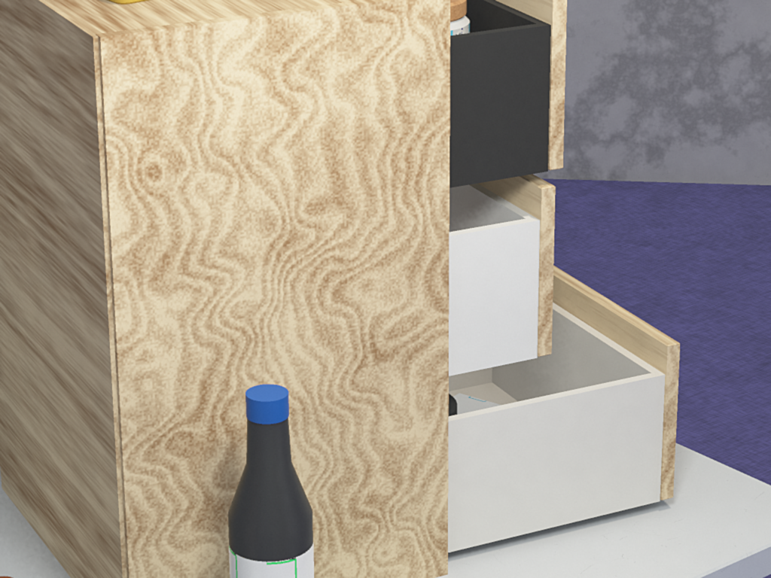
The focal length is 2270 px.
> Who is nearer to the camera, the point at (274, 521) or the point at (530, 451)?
The point at (274, 521)
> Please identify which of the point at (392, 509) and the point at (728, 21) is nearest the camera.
The point at (392, 509)
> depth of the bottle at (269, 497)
1.58 metres
